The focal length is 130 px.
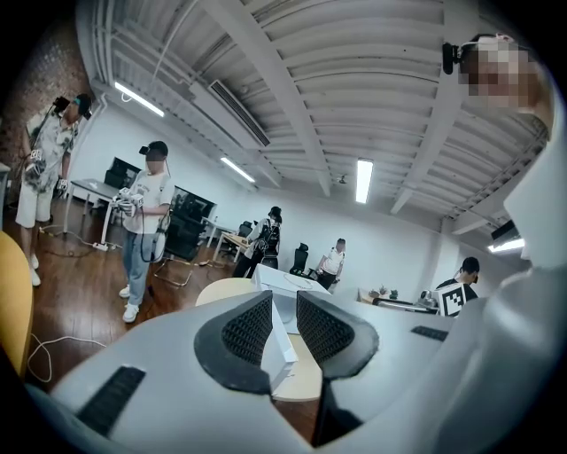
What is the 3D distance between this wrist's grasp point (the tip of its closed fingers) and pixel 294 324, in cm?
72.8

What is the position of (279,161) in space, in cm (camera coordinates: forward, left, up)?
(334.4, 11.4, 174.2)

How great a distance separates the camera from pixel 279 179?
4161 millimetres

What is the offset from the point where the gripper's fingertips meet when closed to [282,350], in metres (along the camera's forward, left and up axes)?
(0.114, 0.011, -0.207)

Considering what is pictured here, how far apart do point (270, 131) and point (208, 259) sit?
310.0 cm

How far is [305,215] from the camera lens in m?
3.71

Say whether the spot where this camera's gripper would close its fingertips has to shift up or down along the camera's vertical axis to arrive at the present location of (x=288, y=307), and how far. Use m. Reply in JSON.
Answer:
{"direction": "down", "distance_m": 0.468}

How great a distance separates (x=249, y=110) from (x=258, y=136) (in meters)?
0.52

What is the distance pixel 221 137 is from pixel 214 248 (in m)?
3.10

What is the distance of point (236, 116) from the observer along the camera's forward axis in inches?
68.44

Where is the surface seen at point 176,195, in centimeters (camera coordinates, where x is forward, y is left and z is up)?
(317.4, 305.0, 91.1)

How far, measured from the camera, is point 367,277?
105.91 inches

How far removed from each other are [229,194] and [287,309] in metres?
4.70

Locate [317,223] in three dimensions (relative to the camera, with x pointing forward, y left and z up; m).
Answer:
(3.503, -0.899, 0.094)

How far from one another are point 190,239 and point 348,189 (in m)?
3.65

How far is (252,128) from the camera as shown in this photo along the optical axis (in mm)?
1927

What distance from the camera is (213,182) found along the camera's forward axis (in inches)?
155.41

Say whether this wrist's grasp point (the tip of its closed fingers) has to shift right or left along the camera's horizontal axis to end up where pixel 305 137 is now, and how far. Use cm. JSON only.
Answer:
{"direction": "right", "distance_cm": 32.1}

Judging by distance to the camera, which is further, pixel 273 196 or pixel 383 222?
pixel 273 196

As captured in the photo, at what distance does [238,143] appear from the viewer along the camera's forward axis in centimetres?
258.4

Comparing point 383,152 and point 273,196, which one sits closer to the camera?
point 383,152

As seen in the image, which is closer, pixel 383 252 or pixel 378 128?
pixel 378 128

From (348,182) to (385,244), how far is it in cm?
172.6

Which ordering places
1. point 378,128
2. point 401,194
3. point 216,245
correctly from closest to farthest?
point 378,128
point 401,194
point 216,245

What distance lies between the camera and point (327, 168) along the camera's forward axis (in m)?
2.75

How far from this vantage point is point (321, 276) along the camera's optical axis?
8.498 ft

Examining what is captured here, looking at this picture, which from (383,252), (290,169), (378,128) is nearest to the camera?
(378,128)
